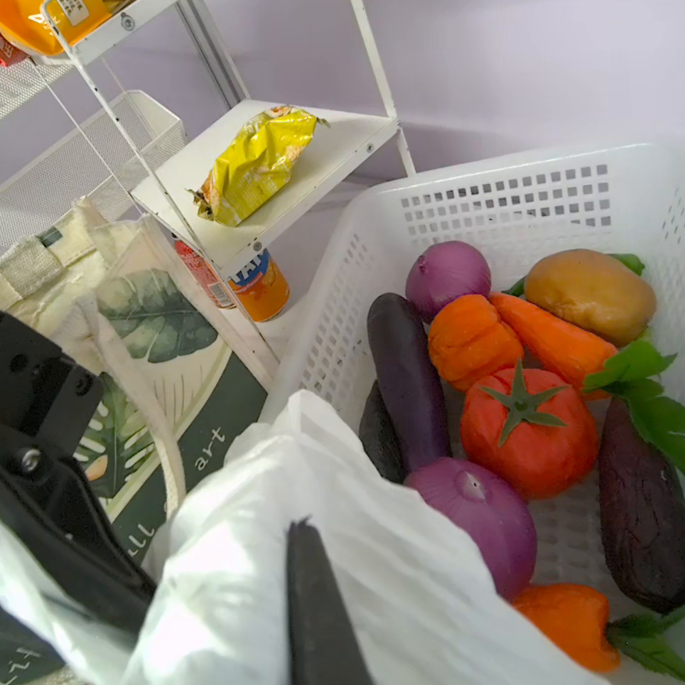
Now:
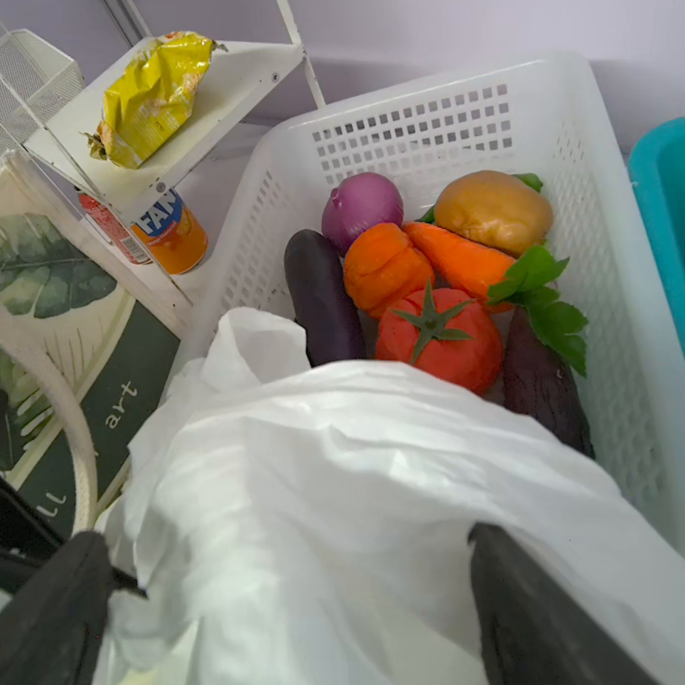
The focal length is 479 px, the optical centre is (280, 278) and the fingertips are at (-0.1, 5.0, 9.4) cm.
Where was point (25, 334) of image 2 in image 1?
[140, 376]
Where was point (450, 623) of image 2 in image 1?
out of view
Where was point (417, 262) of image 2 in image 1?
[507, 338]
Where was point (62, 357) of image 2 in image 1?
[167, 399]
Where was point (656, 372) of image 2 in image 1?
out of view
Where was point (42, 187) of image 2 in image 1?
[166, 246]
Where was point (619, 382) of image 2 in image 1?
out of view
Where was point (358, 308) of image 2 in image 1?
[442, 378]
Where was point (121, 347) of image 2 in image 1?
[215, 394]
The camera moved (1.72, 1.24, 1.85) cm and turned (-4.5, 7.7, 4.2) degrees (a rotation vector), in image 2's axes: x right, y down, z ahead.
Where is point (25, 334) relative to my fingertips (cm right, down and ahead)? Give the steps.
Same point in image 1: (140, 376)
Lens distortion: small
With the camera's turn undone = (140, 376) rotated by (4.5, -7.7, -4.2) degrees = (76, 354)
Shift in x = 76 - 25 = 51 px
Pixels from centre = 76 - 280 = -204 px
Depth = (focal length * move right - pixels from centre * move ahead) / shift = (479 * 1.72 - (-204) * 1.85) / 51 = (823.88 - (-377.4)) / 51 = 1201.28 / 51 = 23.6 cm
Right of the camera ~ -12.7 cm
Down from the camera ~ 2.6 cm
Offset = (right, down, depth) - fingertips = (-12.7, 2.6, 23.6) - (-0.1, 5.0, 9.4) = (-12.6, -2.4, 14.2) cm
If I closed now, would that point be between the fingertips? no
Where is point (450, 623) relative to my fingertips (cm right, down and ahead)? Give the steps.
Same point in image 1: out of view, so can't triangulate
Depth by eye ~ 9.1 cm
Right of the camera ~ 3.2 cm
Down from the camera ~ 6.1 cm
Offset = (right, down, depth) - fingertips = (3.2, 6.1, 9.1) - (-0.1, 5.0, 9.4) = (3.3, 1.1, -0.3) cm
If I closed now, would that point be between the fingertips? maybe
